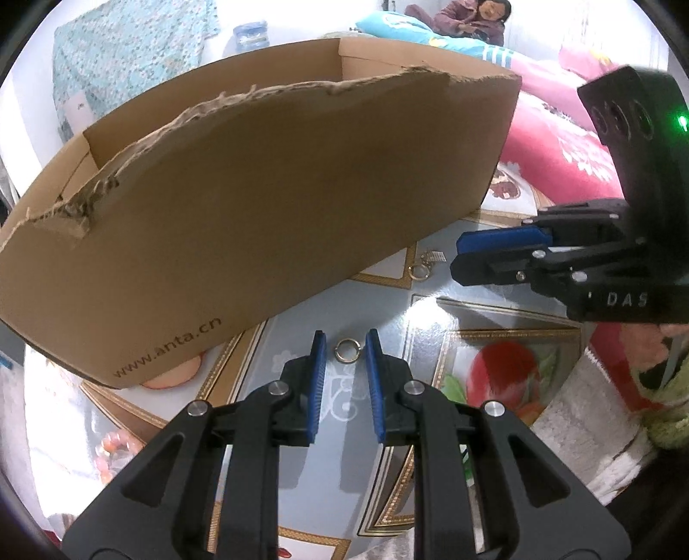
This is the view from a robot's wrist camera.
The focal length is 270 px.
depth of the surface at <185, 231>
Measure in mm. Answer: About 71 millimeters from the camera.
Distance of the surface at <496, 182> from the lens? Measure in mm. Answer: 206 millimeters or so.
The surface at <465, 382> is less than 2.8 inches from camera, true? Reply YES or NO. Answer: NO
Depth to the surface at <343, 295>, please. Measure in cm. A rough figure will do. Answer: It's 14 centimeters away.
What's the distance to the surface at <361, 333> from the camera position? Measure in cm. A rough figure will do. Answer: Close to 13 centimeters.
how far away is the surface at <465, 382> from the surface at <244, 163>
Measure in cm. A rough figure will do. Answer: Close to 13 centimeters.
